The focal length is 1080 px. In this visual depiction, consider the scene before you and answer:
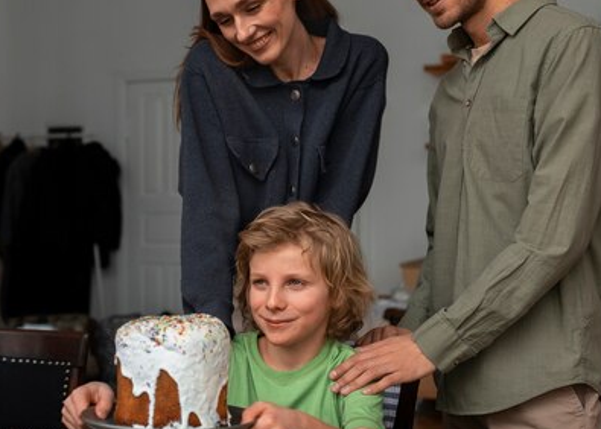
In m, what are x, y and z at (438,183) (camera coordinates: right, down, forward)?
(0.26, -0.06, 2.02)

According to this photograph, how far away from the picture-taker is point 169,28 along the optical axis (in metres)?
7.17

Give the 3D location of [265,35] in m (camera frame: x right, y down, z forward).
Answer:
(-0.06, -0.31, 1.89)

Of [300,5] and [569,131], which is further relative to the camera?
[300,5]

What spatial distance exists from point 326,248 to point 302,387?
0.23 meters

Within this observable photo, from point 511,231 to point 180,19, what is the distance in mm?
5660

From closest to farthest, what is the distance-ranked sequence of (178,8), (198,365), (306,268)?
(198,365) → (306,268) → (178,8)

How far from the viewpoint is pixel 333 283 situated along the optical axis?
5.88 feet

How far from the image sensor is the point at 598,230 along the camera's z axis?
177 cm

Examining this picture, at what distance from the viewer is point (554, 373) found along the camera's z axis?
1.71m

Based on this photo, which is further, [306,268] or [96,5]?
[96,5]

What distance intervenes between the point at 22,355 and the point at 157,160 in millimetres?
5107

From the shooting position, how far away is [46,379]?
2.18 meters

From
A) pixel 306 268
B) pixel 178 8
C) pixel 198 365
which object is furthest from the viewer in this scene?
pixel 178 8

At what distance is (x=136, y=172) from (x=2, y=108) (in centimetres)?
120

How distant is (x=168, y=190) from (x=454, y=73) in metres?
5.41

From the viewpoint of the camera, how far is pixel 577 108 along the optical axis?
163 centimetres

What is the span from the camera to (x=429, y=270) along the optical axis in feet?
6.52

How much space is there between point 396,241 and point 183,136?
4.59 m

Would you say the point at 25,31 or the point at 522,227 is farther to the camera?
the point at 25,31

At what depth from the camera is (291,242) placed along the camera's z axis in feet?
5.80

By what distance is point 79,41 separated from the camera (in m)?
7.44

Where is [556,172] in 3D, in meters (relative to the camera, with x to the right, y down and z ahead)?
(0.39, -0.06, 1.64)
